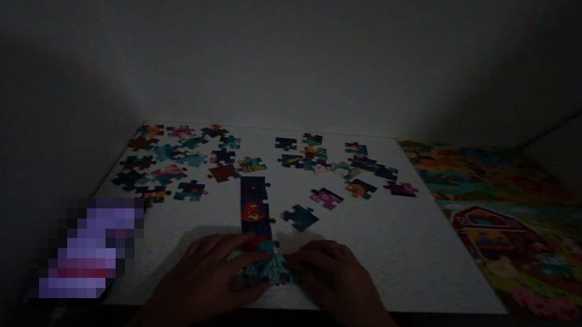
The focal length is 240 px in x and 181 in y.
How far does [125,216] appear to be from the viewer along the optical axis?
30.6cm

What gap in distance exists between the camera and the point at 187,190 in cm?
38.5

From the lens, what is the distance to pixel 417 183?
1.671ft

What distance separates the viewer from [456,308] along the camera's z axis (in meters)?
0.322

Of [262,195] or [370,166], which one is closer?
[262,195]

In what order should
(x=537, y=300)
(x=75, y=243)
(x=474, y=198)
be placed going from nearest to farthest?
1. (x=75, y=243)
2. (x=537, y=300)
3. (x=474, y=198)

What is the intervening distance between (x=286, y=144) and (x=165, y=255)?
36.5 centimetres

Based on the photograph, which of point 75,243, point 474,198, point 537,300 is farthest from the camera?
point 474,198

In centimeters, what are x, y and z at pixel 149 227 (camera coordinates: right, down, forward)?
(-20.4, 12.1, 31.7)

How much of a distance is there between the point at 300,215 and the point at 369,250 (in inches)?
4.63

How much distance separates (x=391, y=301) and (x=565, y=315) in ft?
0.759

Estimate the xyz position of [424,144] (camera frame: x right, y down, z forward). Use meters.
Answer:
(0.316, -0.057, 0.643)

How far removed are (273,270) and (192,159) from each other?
29.5 centimetres

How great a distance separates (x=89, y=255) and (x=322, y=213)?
0.333 meters

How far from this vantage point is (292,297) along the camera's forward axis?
278 millimetres

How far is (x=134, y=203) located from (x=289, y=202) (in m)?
0.238

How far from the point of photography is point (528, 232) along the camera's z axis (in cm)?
45.9

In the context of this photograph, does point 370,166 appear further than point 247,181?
Yes

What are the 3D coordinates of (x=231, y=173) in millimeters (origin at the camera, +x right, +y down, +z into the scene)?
(-112, 25, 435)

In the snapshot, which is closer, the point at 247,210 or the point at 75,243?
the point at 75,243

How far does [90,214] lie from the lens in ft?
0.904

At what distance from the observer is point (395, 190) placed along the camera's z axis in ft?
1.580

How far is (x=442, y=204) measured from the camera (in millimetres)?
472
